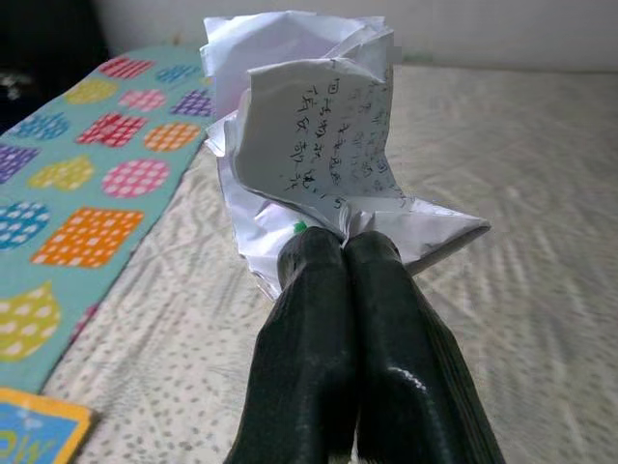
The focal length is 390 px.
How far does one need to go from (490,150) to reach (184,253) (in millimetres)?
649

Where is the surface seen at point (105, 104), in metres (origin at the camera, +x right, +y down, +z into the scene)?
(-0.504, -0.314, 0.977)

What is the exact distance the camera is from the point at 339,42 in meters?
0.127

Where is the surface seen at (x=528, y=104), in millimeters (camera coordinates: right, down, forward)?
(559, -317, 980)

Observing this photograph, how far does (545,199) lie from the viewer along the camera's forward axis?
70.1 cm

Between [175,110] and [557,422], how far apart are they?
0.946 meters

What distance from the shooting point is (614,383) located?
446 millimetres

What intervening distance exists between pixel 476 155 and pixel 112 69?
101.3 centimetres

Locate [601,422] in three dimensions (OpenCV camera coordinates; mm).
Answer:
(310, 202, 414)

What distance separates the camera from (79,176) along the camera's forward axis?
768mm

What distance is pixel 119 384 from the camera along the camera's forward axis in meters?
0.454

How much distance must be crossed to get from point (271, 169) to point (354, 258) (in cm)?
4.7

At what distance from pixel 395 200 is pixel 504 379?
410mm

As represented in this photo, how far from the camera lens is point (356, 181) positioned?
13.8cm

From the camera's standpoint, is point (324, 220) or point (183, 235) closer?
point (324, 220)

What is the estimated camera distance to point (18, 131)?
890 millimetres

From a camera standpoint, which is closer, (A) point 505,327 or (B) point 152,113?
(A) point 505,327

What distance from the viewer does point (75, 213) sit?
687 millimetres

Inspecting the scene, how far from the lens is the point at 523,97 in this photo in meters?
1.014

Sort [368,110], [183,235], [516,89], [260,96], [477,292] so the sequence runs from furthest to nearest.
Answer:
[516,89], [183,235], [477,292], [368,110], [260,96]

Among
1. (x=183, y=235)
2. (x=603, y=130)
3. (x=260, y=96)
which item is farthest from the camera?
(x=603, y=130)

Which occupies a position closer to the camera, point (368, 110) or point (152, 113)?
point (368, 110)

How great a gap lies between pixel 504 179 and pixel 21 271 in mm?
838
